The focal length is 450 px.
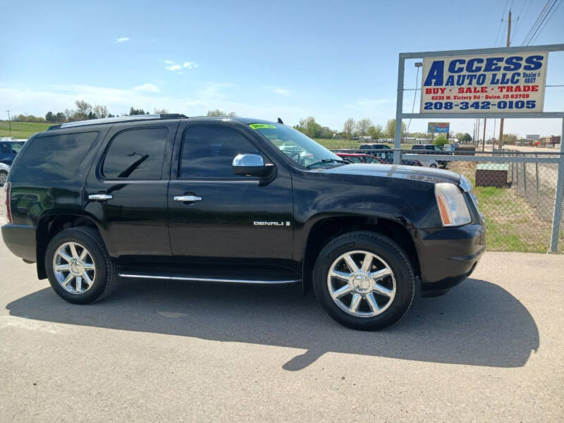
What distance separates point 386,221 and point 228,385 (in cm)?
193

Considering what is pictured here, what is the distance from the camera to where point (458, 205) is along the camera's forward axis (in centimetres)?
386

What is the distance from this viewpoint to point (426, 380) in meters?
3.07

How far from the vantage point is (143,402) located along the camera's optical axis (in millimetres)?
2889

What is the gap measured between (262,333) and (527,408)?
2.07 metres

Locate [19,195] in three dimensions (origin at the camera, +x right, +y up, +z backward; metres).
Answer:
(-2.92, 0.18, -5.01)

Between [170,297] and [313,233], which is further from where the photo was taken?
[170,297]

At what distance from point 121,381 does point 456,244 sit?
109 inches

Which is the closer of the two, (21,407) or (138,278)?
(21,407)

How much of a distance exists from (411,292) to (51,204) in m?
3.79

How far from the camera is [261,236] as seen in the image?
4.12 meters

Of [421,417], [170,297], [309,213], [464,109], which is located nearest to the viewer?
[421,417]

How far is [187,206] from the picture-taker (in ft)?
14.1

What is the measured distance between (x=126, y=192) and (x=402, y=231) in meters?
2.71

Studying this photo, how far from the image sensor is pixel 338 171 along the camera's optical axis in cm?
411

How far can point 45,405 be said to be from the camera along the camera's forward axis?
291 cm

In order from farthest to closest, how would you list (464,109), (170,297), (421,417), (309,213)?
(464,109) > (170,297) > (309,213) > (421,417)

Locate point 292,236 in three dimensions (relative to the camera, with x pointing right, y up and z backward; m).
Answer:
(0.10, -0.22, -4.03)

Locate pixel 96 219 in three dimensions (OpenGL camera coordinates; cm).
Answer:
(-190, -8, -463)

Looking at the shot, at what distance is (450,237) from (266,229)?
1570mm

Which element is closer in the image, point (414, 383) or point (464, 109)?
point (414, 383)

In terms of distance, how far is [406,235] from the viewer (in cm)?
399

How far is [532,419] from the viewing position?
102 inches
